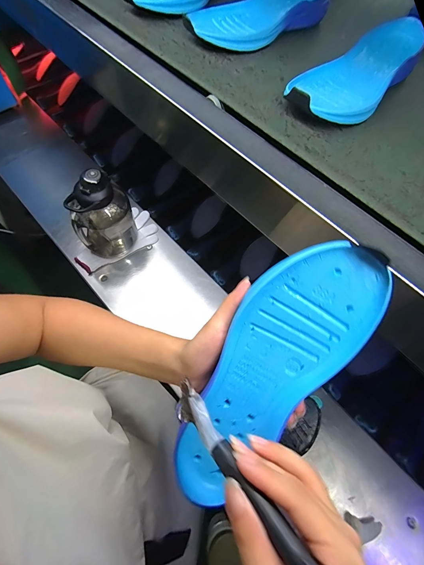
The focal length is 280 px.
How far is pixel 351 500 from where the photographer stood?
22.68 inches

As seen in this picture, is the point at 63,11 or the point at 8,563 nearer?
the point at 8,563

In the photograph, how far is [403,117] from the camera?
38.8cm

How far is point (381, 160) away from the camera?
1.134 feet

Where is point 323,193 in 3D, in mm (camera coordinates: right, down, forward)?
(122, -99, 312)

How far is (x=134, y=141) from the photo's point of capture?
2.858 ft

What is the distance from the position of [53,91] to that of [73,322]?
1034 mm

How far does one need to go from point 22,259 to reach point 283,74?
4.441 feet

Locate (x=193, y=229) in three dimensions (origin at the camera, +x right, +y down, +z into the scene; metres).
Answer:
(-0.055, -0.155, 0.813)

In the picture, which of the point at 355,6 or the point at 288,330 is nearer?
the point at 288,330

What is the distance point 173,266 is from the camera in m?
0.732

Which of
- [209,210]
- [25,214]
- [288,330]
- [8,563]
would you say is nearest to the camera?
[8,563]

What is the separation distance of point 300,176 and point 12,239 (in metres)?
1.314

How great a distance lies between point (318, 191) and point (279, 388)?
210mm

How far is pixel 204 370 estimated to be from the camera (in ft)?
0.883

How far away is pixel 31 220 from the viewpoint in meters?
1.171

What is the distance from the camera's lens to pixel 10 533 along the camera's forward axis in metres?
0.157

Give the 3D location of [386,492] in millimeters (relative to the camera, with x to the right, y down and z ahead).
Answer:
(331, 398, 579)

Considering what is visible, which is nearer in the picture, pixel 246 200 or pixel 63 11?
pixel 63 11

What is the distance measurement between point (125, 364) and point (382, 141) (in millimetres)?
414

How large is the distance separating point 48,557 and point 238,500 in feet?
0.380

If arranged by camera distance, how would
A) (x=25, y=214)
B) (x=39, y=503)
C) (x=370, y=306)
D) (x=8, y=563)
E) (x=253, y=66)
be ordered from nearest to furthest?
(x=8, y=563) < (x=39, y=503) < (x=370, y=306) < (x=253, y=66) < (x=25, y=214)

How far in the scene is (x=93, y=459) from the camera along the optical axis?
0.837ft
